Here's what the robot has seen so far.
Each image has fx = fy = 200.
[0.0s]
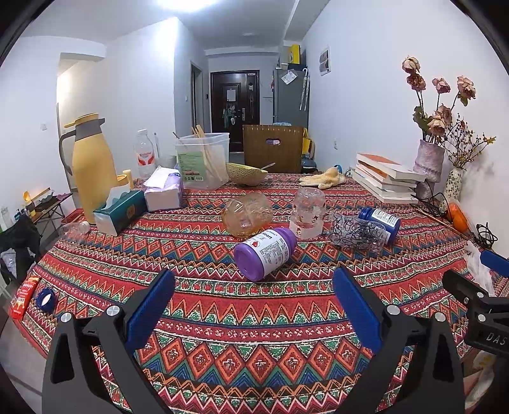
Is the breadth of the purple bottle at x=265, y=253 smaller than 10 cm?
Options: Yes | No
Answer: Yes
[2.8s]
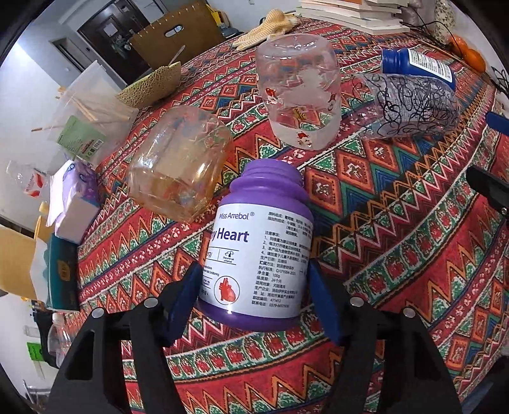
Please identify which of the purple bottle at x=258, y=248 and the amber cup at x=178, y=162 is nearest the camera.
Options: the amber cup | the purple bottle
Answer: the purple bottle
